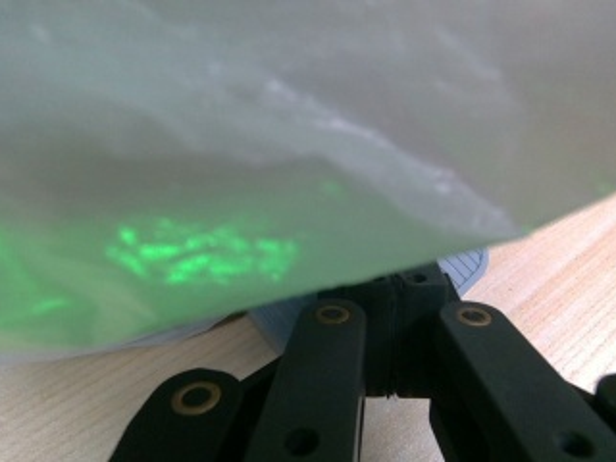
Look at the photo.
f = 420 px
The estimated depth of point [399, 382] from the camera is 8.2 cm.
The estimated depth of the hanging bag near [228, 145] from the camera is 8.7 cm.
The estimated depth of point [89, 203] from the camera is 7.6 cm.
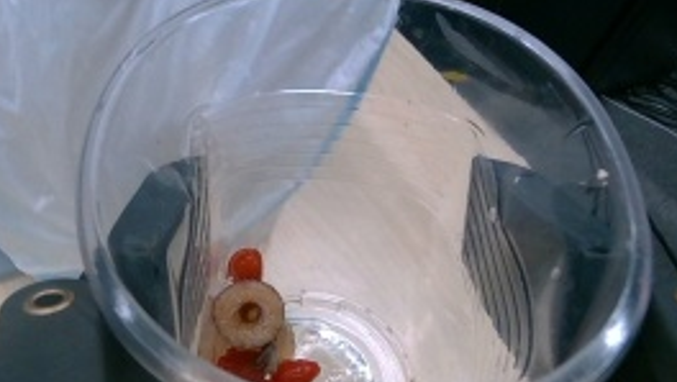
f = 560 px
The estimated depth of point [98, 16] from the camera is 18.3 cm.
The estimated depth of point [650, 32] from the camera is 168.0 cm.
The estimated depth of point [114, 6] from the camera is 18.1 cm.
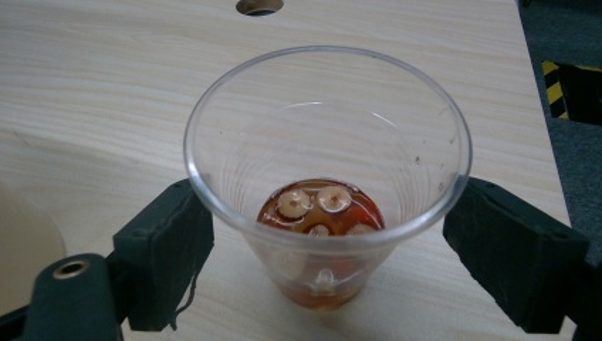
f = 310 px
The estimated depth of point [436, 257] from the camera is 15.4 cm.
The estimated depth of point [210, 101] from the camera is 10.1 cm.
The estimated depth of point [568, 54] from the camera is 135.6 cm.
